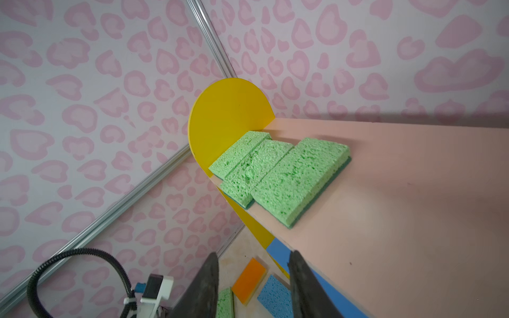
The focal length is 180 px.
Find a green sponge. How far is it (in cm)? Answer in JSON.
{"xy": [299, 176], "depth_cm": 21.5}
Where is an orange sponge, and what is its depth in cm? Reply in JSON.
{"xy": [250, 279], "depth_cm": 57.9}
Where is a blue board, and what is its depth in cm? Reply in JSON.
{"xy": [278, 251], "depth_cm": 47.0}
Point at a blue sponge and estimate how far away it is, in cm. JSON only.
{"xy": [274, 297], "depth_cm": 51.2}
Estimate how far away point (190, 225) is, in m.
0.721
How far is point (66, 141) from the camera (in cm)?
47.8
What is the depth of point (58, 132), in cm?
46.6
